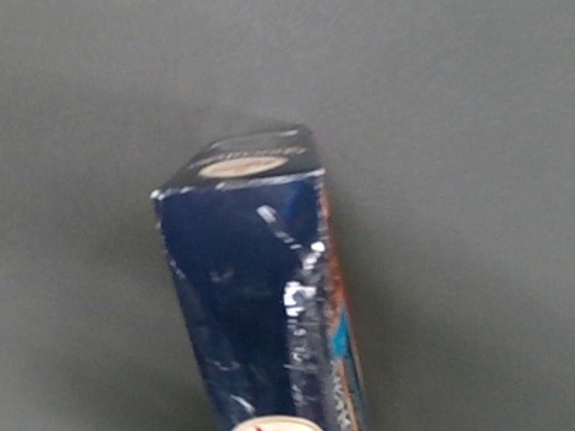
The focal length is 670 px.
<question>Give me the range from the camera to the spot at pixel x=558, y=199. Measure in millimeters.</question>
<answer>256 mm.</answer>
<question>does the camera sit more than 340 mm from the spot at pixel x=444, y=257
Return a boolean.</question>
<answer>False</answer>
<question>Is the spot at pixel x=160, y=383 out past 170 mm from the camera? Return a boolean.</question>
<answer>True</answer>
